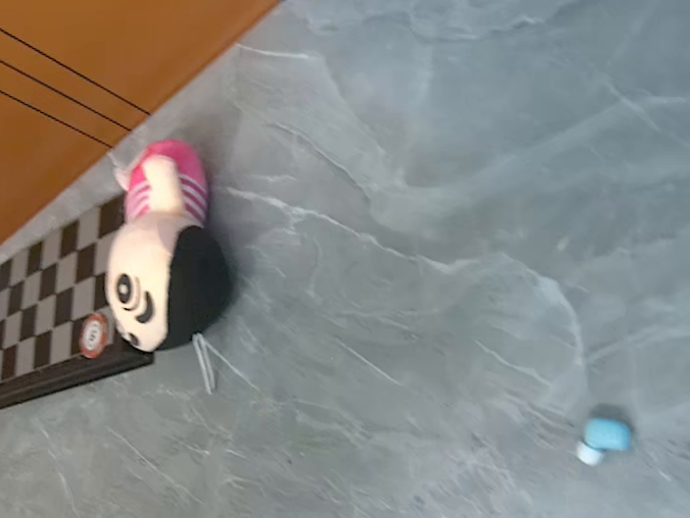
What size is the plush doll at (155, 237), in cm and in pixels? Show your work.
True span ≈ 15.8 cm
Endpoints: (136, 161), (183, 343)
Span in pixels = √((183 - 136)² + (343 - 161)²) = 188 px
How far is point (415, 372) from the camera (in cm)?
42.6
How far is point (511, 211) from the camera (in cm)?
40.5
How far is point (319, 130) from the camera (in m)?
0.534
